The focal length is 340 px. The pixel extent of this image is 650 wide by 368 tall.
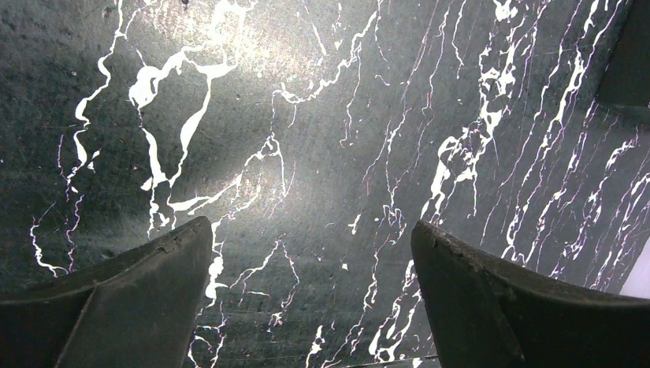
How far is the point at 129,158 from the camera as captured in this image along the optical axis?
0.548 ft

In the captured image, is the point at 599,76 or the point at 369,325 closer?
the point at 369,325

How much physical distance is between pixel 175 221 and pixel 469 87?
0.232 metres

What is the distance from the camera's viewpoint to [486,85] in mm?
274

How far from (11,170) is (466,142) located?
0.959 ft

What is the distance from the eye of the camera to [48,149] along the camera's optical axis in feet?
0.492

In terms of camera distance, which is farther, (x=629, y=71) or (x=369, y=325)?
(x=629, y=71)

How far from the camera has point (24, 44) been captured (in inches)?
5.34

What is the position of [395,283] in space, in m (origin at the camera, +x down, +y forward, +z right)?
(0.086, 0.295, 0.061)

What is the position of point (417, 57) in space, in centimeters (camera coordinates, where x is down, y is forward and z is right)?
(-8.6, 23.4, 6.3)

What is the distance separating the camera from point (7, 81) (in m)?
0.137

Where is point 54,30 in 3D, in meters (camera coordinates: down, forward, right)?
(-0.065, 0.139, -0.114)

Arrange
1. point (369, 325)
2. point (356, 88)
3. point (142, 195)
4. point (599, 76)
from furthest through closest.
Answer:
point (599, 76), point (369, 325), point (356, 88), point (142, 195)

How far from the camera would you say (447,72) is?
25.0 cm

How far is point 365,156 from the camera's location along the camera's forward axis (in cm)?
23.7

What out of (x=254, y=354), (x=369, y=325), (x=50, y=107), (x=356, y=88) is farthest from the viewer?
(x=369, y=325)

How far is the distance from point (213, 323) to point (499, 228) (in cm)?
28.3

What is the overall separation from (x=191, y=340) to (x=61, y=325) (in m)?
0.176

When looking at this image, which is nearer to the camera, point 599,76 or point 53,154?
point 53,154

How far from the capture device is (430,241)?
12.6 centimetres

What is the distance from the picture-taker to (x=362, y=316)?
0.942 feet

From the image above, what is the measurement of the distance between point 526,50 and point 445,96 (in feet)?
0.309

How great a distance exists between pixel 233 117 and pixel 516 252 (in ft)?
1.124
